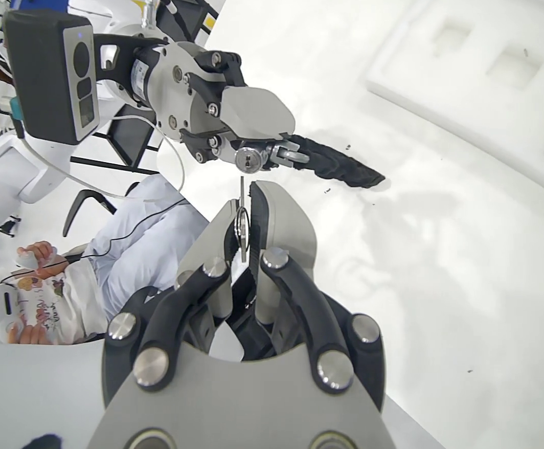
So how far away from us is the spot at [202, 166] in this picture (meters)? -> That's 0.587 m.
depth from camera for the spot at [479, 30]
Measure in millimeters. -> 299 mm.
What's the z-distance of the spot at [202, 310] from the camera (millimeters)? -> 77 mm or so.
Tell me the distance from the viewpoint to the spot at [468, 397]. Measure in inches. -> 14.0 in, roughly.
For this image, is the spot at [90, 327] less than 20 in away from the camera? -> No.
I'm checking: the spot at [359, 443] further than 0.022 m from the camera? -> Yes.
